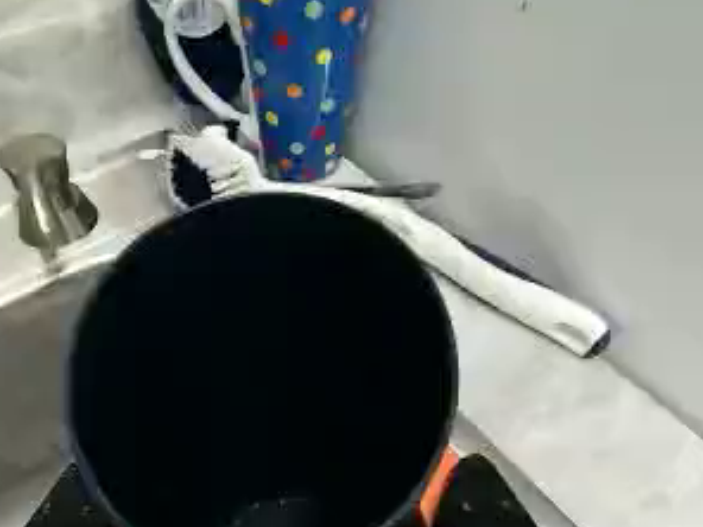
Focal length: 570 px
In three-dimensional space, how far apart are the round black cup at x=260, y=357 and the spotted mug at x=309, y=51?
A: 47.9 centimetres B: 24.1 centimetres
B: 24.1 centimetres
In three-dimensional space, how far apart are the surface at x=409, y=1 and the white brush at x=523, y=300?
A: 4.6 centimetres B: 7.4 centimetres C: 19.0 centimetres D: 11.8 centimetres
C: 19.0 centimetres
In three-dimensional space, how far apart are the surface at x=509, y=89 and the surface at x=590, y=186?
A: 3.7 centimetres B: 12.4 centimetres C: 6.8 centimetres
C: 6.8 centimetres
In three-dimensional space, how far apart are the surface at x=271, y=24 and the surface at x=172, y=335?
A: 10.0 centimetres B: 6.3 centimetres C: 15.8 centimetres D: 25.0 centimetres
D: 25.0 centimetres
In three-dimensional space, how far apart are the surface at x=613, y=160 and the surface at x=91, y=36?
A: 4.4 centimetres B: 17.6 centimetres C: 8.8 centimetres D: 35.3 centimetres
D: 35.3 centimetres
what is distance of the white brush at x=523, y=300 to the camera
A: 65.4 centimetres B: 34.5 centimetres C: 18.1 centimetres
B: 34.5 centimetres
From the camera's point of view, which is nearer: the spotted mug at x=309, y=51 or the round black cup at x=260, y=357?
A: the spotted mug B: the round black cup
B: the round black cup
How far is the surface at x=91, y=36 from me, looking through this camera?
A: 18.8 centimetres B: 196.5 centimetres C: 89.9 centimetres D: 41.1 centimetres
D: 41.1 centimetres
